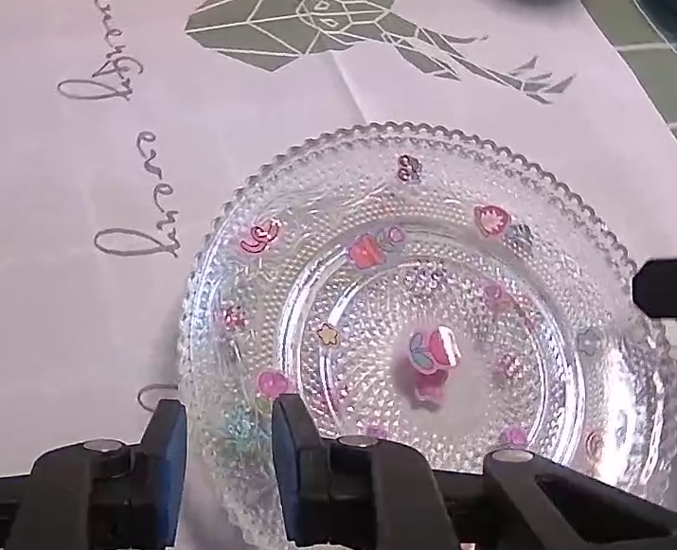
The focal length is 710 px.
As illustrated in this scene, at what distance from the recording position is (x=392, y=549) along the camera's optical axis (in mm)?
76

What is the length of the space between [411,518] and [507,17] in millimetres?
271

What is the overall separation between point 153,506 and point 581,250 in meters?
0.164

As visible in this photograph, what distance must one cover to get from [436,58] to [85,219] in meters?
0.154

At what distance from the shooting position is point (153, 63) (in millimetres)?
233

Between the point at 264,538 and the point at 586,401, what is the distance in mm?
106

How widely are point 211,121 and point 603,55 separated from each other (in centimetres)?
19.7

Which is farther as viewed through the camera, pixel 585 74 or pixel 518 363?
pixel 585 74

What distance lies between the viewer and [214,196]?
0.706 feet

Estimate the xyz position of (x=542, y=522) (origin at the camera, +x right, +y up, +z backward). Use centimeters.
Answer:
(2.5, -2.9, -7.8)

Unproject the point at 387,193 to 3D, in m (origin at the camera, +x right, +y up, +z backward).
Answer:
(0.015, 0.024, -0.207)

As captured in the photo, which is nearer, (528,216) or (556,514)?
(556,514)

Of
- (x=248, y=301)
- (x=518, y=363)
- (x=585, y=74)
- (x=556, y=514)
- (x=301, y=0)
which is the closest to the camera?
(x=556, y=514)

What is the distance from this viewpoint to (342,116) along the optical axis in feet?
0.802

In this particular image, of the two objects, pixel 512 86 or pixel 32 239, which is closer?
pixel 32 239

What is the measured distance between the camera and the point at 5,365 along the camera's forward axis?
0.173 meters

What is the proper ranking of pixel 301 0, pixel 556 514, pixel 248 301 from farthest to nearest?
pixel 301 0, pixel 248 301, pixel 556 514

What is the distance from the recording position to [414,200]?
209 millimetres

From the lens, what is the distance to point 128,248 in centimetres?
19.9

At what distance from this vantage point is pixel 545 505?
0.083 metres

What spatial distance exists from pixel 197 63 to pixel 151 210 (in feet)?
0.211

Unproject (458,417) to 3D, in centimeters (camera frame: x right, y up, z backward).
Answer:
(3.4, -4.0, -19.4)

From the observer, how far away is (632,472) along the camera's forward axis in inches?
7.61
